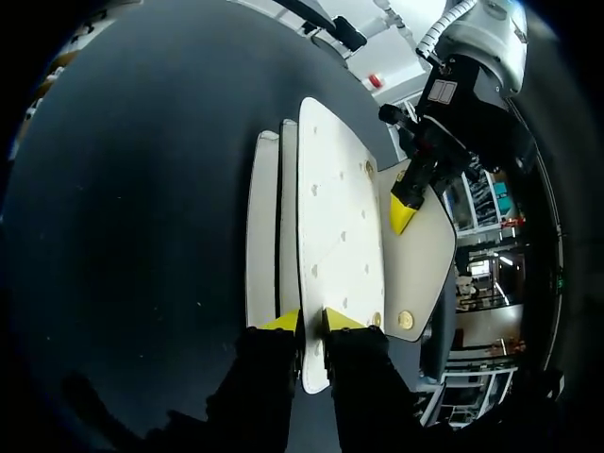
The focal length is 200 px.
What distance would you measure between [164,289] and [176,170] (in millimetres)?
83

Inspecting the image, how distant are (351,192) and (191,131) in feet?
0.471

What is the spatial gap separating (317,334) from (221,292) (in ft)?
0.237

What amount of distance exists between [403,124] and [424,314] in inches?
6.39

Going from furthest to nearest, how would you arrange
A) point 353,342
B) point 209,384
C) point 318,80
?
point 318,80 > point 209,384 > point 353,342

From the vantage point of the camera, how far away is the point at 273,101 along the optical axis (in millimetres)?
196

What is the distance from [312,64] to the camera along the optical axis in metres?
0.290

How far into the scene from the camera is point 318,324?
109 mm

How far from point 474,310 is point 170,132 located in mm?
5393

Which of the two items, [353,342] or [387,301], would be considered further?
[387,301]

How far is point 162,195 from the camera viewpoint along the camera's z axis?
105 mm

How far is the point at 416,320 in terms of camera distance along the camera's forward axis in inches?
6.21

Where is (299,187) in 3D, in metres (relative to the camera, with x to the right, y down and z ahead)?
(-0.008, -0.027, 0.113)

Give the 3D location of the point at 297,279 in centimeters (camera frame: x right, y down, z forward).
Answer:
(-0.8, 2.6, 11.0)

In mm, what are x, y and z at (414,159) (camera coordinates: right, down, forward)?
(91, -67, 153)

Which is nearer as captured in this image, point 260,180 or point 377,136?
point 260,180

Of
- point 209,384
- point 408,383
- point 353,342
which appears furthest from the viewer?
point 408,383

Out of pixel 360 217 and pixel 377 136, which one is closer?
pixel 360 217

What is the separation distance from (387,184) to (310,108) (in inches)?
4.92

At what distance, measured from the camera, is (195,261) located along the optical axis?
0.384 ft

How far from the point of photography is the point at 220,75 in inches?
5.73

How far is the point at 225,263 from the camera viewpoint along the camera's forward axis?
0.435 feet

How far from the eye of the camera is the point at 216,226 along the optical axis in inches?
5.22
